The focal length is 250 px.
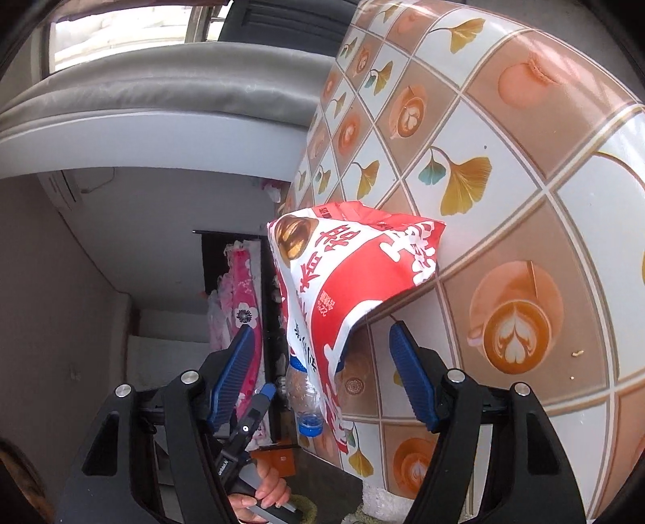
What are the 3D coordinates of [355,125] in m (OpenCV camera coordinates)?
(0.046, -0.195, 0.301)

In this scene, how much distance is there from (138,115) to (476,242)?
3.693ft

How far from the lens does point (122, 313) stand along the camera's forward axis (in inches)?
128.31

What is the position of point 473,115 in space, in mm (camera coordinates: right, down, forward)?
(111, -112, 132)

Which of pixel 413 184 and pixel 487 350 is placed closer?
pixel 487 350

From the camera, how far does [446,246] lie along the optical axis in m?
0.164

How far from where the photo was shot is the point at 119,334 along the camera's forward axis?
3.074 meters

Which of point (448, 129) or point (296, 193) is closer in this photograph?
point (448, 129)

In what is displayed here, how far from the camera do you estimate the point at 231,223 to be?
2.331 m

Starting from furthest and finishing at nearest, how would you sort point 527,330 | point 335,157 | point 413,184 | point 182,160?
point 182,160, point 335,157, point 413,184, point 527,330

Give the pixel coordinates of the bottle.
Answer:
[304,399]

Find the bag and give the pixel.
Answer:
[346, 274]

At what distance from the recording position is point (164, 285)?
10.416 feet

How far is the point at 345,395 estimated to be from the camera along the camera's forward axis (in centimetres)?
27.7

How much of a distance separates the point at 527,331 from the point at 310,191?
1.350 ft

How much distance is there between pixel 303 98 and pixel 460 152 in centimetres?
78.5

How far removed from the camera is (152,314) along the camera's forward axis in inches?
145.79

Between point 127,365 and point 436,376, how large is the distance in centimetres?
481.5

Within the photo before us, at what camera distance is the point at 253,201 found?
212.4 centimetres
